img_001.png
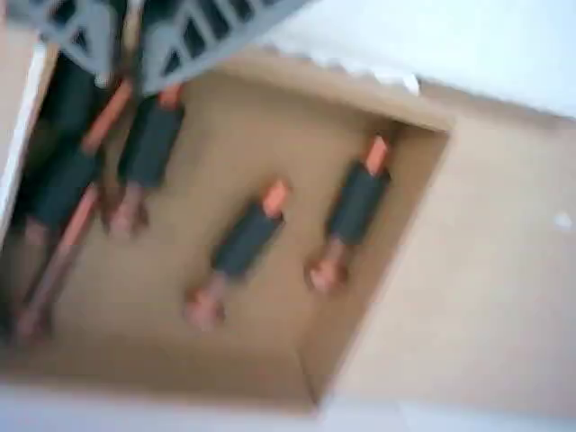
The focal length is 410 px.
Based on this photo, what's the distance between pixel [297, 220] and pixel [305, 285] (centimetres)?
~5.3 cm.
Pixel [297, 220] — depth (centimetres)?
~25.0 cm.
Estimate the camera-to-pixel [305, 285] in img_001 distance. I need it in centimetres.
~27.7 cm.
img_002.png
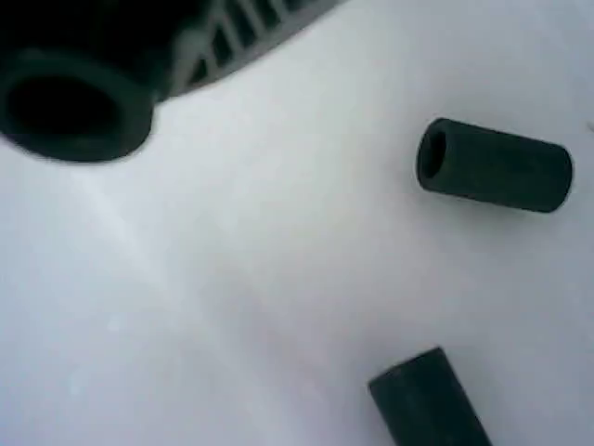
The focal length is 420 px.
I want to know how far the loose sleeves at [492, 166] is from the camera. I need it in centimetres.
~10.6 cm.
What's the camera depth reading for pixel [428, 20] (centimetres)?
~13.3 cm.
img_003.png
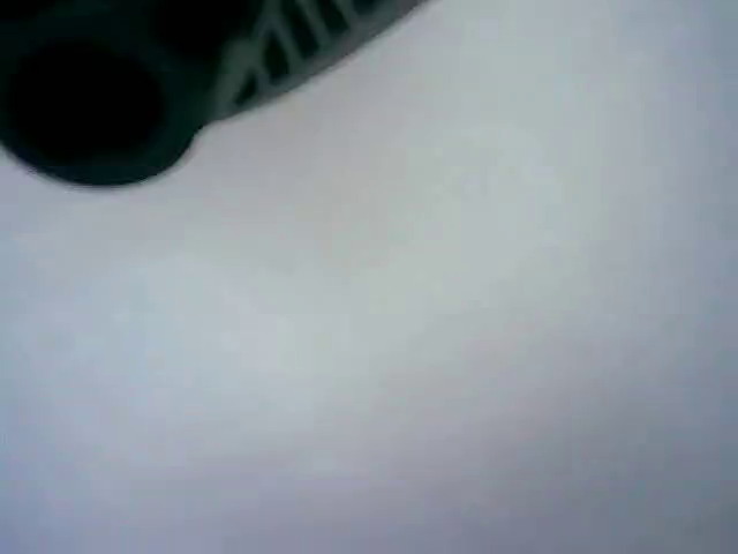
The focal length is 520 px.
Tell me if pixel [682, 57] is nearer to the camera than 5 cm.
No.
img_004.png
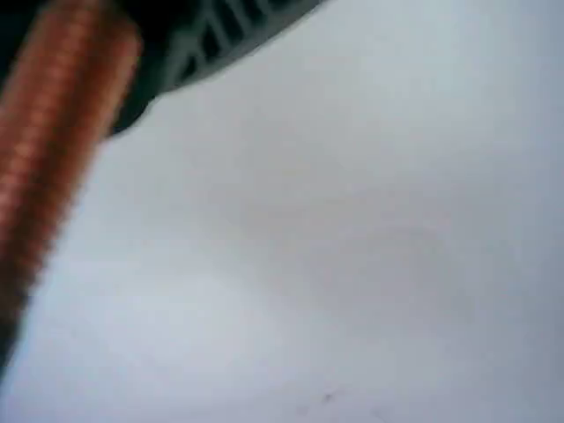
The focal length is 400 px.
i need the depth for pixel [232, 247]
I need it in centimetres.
~16.0 cm.
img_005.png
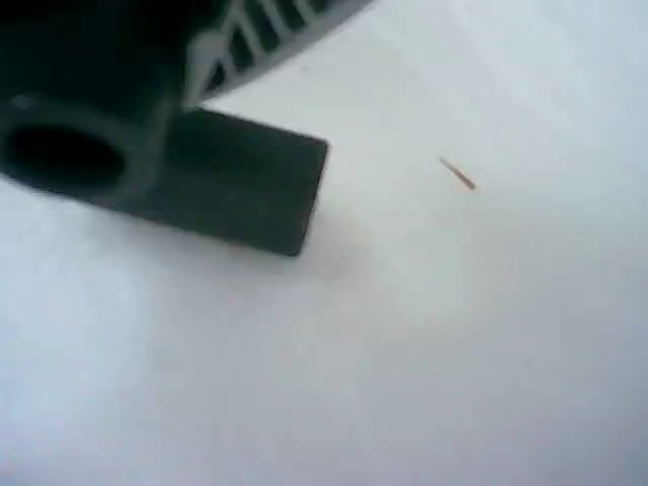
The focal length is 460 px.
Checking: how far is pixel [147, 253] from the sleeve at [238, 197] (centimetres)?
~1.5 cm.
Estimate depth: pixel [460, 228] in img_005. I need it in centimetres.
~7.4 cm.
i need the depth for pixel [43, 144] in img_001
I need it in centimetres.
~20.1 cm.
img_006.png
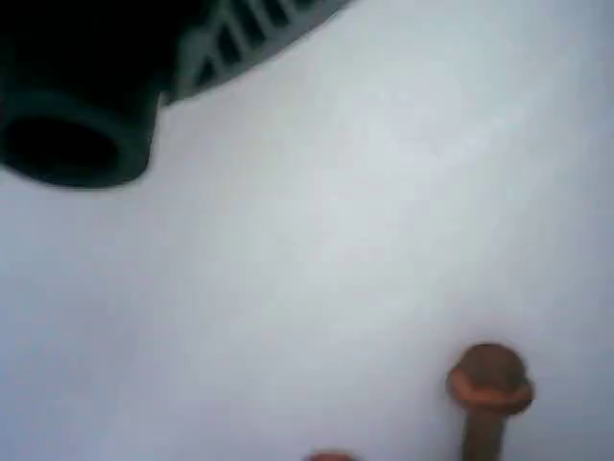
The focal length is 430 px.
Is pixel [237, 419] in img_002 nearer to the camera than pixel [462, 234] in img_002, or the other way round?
Pixel [237, 419] in img_002.
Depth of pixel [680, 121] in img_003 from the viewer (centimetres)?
~11.0 cm.
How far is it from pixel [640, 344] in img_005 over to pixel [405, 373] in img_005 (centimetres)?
~3.8 cm.
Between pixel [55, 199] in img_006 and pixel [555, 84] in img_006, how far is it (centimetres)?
~13.8 cm.
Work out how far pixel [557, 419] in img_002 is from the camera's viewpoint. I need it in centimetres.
~12.1 cm.
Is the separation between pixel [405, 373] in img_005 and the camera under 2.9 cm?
No.
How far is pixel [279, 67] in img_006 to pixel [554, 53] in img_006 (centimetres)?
~6.7 cm.
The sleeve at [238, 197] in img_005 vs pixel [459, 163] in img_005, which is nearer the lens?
The sleeve at [238, 197] in img_005.
